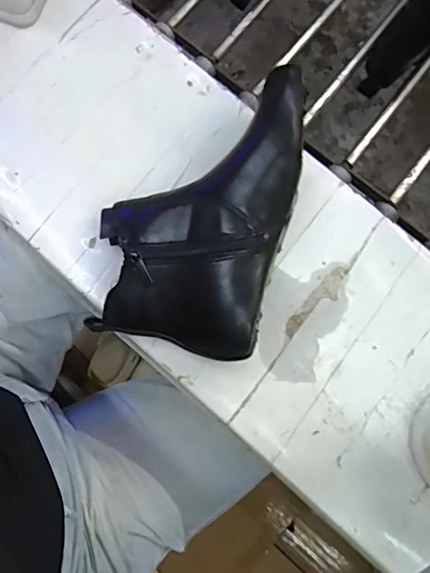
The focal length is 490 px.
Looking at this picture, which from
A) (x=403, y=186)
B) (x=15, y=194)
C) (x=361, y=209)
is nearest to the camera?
(x=15, y=194)

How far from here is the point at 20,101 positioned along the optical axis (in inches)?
16.87

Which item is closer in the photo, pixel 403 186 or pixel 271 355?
pixel 271 355

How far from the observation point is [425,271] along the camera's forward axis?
1.533ft

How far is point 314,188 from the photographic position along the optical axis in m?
0.459

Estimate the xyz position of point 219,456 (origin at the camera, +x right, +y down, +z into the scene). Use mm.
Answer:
(1, 169, 512)

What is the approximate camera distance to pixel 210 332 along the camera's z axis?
0.379 metres

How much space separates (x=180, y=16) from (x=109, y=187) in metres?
0.215

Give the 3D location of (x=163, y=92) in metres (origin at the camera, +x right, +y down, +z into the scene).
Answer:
(-0.050, -0.183, 0.450)

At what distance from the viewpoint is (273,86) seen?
1.304 ft

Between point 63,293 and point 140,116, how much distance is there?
20.4 centimetres

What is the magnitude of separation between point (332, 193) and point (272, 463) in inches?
9.47

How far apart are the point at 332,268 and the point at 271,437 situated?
0.154 m

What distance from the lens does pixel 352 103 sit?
2.287 feet

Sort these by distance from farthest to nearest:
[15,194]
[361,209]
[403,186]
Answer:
[403,186]
[361,209]
[15,194]

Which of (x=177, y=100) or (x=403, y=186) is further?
(x=403, y=186)

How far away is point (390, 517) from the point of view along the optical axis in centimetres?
43.9

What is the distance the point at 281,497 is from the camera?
896 millimetres

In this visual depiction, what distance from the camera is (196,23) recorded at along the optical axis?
672mm

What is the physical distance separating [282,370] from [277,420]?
0.134 feet

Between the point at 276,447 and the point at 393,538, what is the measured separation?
0.376ft

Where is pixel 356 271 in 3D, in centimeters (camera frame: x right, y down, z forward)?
(12.1, -1.4, 45.7)
